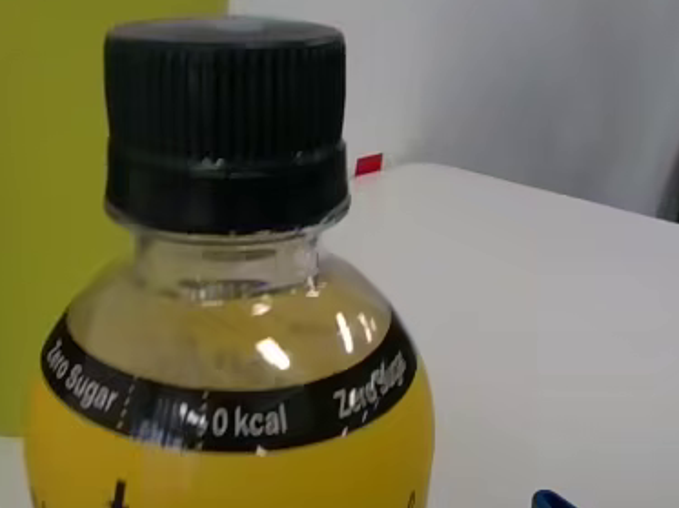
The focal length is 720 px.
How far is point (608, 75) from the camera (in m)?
0.900
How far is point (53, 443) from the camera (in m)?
0.092
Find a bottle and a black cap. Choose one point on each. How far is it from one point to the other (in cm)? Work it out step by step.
Bottle: pixel (230, 470), depth ≈ 8.4 cm
Black cap: pixel (210, 122), depth ≈ 7.8 cm
Gap across the image ≈ 3.9 cm
Depth gap = 8.4 - 7.8 = 0.6 cm
Distance = √(gap across the image² + depth gap²) = √(3.9² + 0.6²) = 3.9 cm
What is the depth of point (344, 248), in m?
0.546
